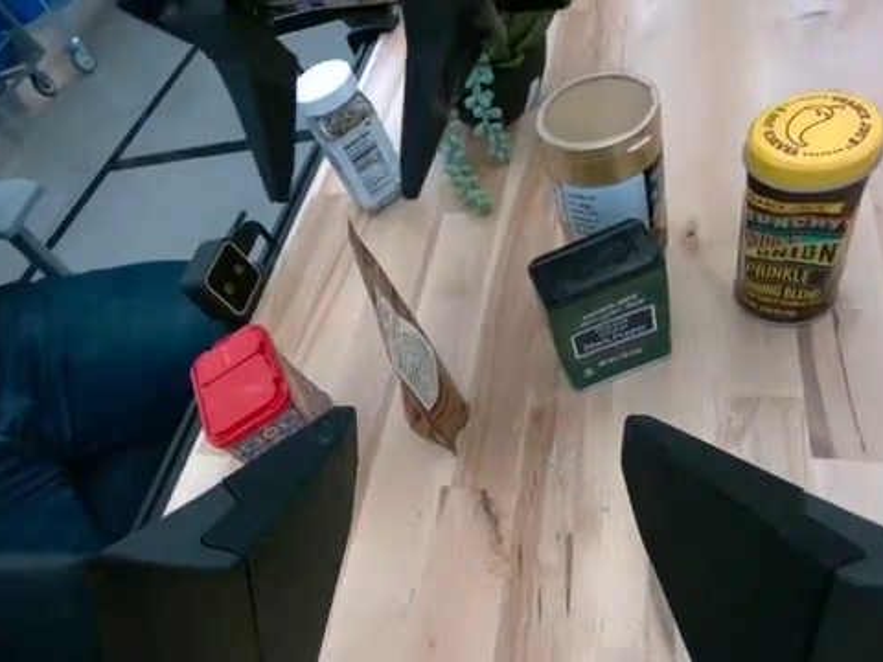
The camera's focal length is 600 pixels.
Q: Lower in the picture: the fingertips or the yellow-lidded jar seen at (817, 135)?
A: the fingertips
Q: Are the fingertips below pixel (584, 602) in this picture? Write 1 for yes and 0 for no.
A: 0
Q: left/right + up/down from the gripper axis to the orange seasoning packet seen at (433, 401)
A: left 1.4 cm, down 8.0 cm
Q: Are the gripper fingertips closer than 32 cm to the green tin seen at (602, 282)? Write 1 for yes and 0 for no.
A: 1
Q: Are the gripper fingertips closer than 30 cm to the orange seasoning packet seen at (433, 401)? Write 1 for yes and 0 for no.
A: 1
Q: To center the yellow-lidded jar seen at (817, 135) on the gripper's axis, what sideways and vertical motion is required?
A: right 13.9 cm, up 4.8 cm
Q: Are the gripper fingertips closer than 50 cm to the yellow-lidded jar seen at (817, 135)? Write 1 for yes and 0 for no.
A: 1
